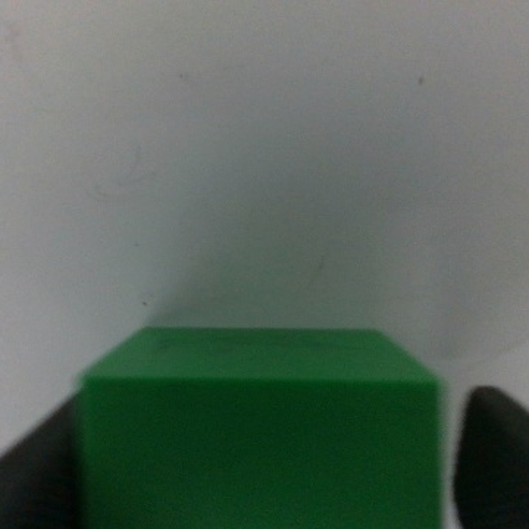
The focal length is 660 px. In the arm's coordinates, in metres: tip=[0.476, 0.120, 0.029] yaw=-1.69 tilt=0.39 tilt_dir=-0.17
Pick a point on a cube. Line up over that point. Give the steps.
Cube: pixel (260, 426)
Spot straight below the gripper: (279, 447)
Gap right in the picture ≈ -0.005 m
Gap up in the picture ≈ 0.010 m
Picture right, in the arm's axes = (cos(yaw), sin(yaw)) = (cos(-1.69), sin(-1.69)) = (-0.119, -0.993)
Picture up, in the arm's axes = (-sin(yaw), cos(yaw)) = (0.993, -0.119)
Move = gap right × picture right + gap up × picture up = -0.005 × (-0.119, -0.993) + 0.010 × (0.993, -0.119) = (0.011, 0.004) m
Goal = tip + move = (0.476, 0.120) + (0.011, 0.004) = (0.487, 0.124) m
Length of the move = √(0.011² + 0.004²) = 0.012 m
Already lined up (within 0.02 m)? 0.012 < 0.02, so yes
